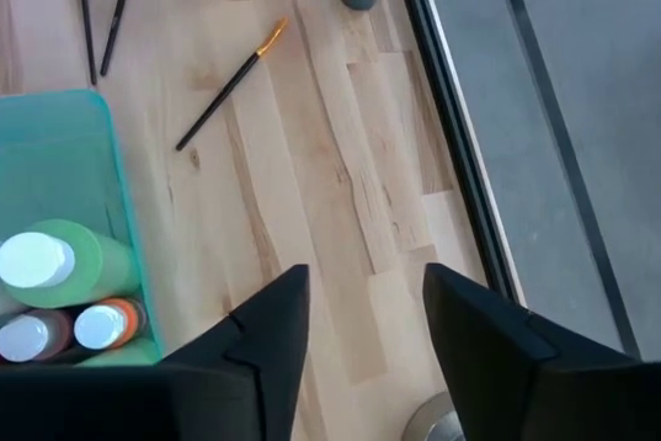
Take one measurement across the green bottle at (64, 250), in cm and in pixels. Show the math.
True span ≈ 4.8 cm
Edge pixels: (59, 219), (73, 304)
Span in pixels = √((73 - 59)² + (304 - 219)²) = 86 px
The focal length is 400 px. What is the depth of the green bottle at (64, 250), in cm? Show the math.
Distance = focal length · true span / span in pixels = 400 · 4.8 / 86 = 22.3 cm
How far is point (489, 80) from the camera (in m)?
1.579
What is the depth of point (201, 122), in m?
0.390
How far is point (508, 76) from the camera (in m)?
1.613
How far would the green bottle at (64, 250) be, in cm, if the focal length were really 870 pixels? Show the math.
Distance = focal length · true span / span in pixels = 870 · 4.8 / 86 = 48.6 cm
